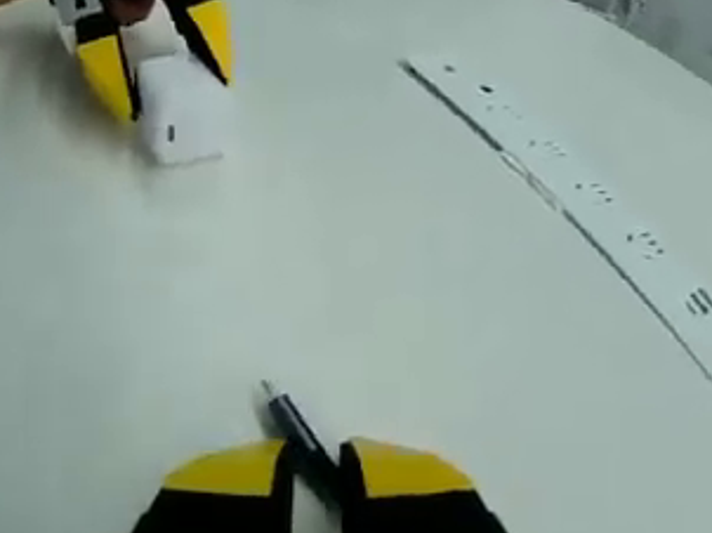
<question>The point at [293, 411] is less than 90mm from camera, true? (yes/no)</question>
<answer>no</answer>
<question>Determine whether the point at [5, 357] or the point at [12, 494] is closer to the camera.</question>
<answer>the point at [12, 494]</answer>
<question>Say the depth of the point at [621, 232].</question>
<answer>233mm</answer>
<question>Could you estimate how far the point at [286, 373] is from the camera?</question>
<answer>146mm</answer>
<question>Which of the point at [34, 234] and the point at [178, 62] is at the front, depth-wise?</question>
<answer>the point at [34, 234]</answer>
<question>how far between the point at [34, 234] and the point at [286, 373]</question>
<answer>113mm</answer>
